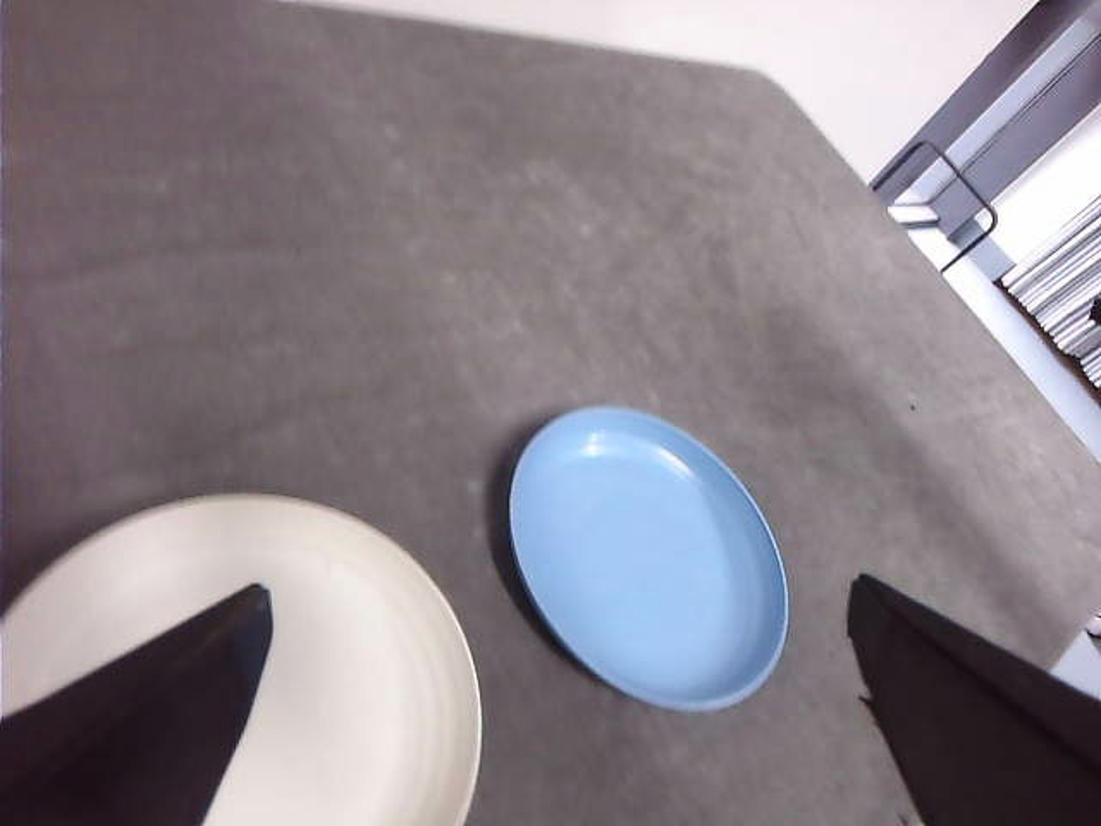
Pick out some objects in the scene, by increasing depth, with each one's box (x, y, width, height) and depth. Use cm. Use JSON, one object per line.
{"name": "white plate", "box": [3, 496, 477, 330], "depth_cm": 37.2}
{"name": "blue plate", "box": [511, 408, 277, 303], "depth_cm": 50.0}

